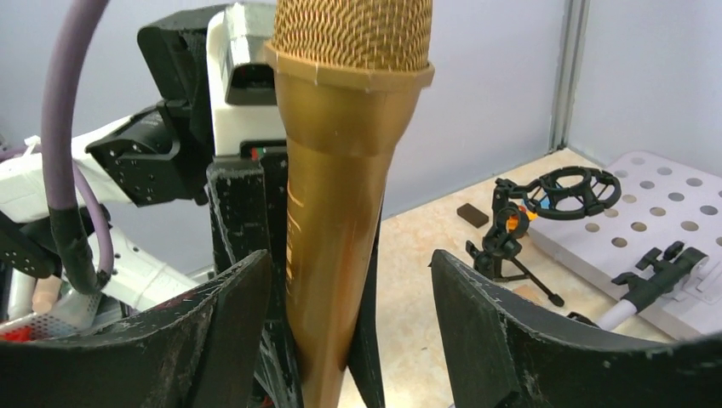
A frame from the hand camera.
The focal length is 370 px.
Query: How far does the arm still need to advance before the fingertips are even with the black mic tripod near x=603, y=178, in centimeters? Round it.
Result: About 21cm.
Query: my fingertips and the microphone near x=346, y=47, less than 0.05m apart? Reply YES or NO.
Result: NO
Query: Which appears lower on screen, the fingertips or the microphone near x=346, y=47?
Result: In the picture, the fingertips appear lower than the microphone near x=346, y=47.
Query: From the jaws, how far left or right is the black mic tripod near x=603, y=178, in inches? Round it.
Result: Best guess: 11in right.
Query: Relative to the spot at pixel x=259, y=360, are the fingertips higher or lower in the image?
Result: In the image, the fingertips appear higher than the spot at pixel x=259, y=360.
